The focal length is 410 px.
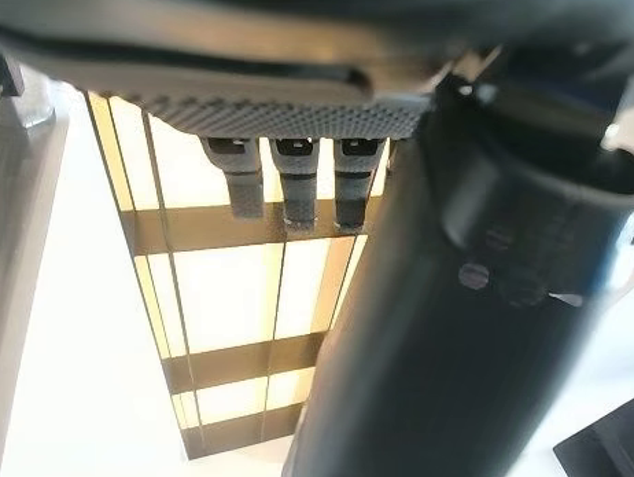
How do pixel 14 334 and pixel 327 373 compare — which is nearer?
pixel 327 373

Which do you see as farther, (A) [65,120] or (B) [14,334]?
(A) [65,120]

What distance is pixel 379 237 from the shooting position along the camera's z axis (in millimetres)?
66

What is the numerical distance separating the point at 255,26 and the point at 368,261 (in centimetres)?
3.7

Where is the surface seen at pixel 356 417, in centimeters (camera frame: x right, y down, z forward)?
(0.7, 3.0, 6.8)

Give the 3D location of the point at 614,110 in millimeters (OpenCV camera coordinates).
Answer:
(38, -16, 51)

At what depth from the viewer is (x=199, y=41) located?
0.051 m

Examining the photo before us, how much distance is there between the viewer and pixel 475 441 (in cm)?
6.2

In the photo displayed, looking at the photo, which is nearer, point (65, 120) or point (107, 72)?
point (107, 72)

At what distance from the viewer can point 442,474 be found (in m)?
0.065

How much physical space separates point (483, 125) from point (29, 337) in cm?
38.7

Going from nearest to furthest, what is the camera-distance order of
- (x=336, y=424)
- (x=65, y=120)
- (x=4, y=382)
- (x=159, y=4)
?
(x=159, y=4), (x=336, y=424), (x=4, y=382), (x=65, y=120)

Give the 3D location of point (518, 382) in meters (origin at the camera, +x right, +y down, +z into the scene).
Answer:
(0.029, 0.021, 0.058)

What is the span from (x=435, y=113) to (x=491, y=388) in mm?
40

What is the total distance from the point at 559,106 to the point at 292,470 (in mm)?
83

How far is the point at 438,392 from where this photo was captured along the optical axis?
61mm

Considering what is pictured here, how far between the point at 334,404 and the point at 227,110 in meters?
0.053

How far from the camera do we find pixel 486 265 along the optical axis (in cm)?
5.4

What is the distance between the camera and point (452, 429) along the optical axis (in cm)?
6.2

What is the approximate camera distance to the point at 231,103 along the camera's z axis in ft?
0.227

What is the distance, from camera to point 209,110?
0.237 feet

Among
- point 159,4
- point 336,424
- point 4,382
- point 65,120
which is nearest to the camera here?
point 159,4

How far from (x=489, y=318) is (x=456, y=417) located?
0.057ft
